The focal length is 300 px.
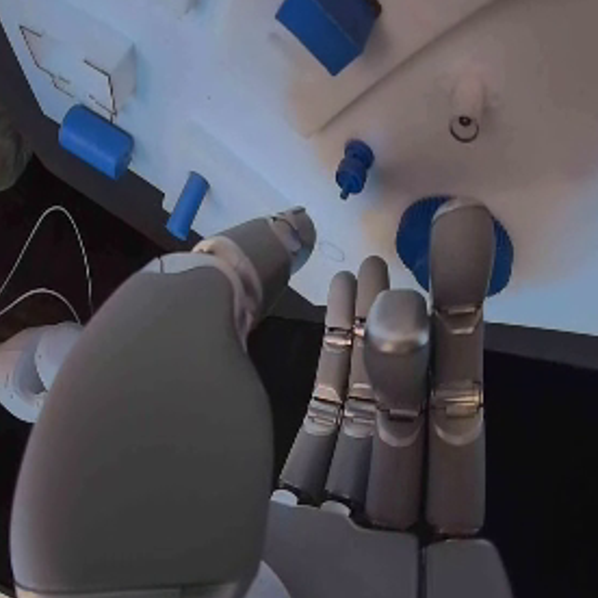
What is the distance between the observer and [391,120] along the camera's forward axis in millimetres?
112

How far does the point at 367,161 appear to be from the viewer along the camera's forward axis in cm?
13.3

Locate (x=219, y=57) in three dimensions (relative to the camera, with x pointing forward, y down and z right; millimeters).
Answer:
(116, -89, -33)

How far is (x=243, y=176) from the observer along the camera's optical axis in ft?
0.66

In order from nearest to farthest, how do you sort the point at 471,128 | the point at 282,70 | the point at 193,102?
the point at 471,128
the point at 282,70
the point at 193,102

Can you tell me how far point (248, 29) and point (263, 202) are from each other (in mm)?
128

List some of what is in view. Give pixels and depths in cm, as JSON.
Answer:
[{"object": "small blue peg", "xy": [354, 165], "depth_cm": 12.6}]

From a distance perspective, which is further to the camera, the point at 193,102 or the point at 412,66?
the point at 193,102

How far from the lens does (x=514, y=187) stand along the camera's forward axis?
4.04 inches

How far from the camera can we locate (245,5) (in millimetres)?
86

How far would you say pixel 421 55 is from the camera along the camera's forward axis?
0.08 meters

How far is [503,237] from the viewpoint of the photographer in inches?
4.85

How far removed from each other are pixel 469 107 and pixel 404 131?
1.56 inches

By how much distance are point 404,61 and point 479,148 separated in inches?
1.65

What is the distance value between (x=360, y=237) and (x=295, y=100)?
3.80 inches

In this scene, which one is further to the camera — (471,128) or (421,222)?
(421,222)

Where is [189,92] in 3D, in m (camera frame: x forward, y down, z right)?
(0.146, -0.095, -0.059)

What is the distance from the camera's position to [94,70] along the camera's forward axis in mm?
115
